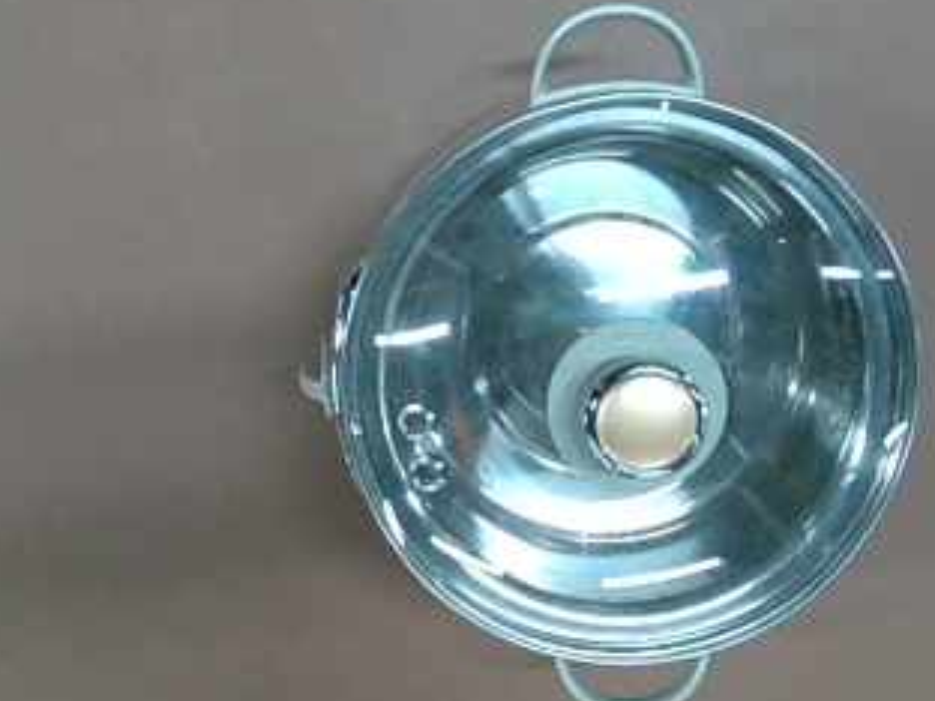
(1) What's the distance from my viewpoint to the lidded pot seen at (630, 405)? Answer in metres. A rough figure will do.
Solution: 0.43 metres
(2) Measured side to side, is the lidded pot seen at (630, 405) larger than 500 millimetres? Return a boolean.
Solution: false
